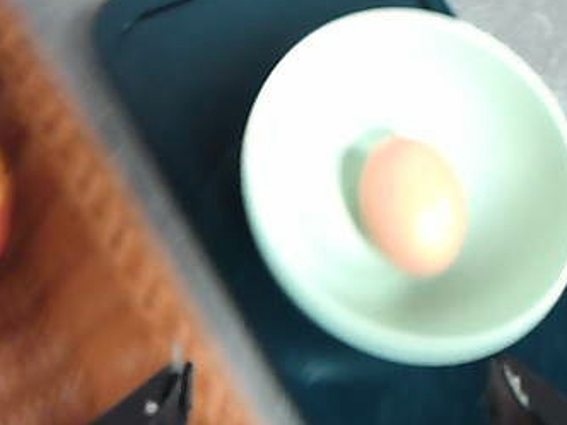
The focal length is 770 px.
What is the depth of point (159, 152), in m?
0.32
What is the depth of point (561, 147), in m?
0.32
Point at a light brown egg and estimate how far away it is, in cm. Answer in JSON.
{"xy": [412, 190], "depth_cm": 35.0}
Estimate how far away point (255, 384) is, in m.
0.31
